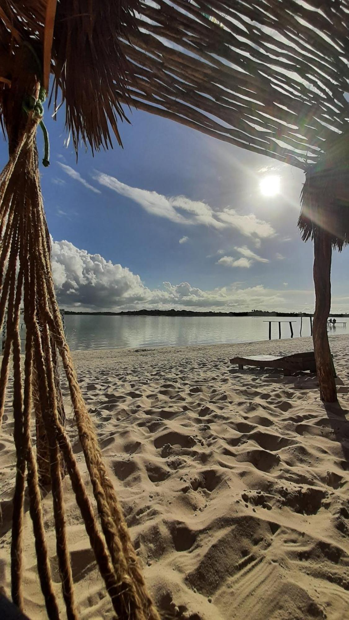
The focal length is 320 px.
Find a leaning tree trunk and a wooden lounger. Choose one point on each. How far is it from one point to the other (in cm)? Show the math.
Leaning tree trunk: at (322, 314), depth ~ 338.5 cm
Wooden lounger: at (279, 362), depth ~ 502.3 cm
Difference across the image ~ 78.5 cm
Depth difference = 502.3 - 338.5 = 163.8 cm
Straight-line distance = sqrt(difference across the image**2 + depth difference**2) = sqrt(78.5**2 + 163.8**2) = 181.6 cm
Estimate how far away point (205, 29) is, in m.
1.996
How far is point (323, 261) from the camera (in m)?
3.303
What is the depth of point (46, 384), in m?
1.282
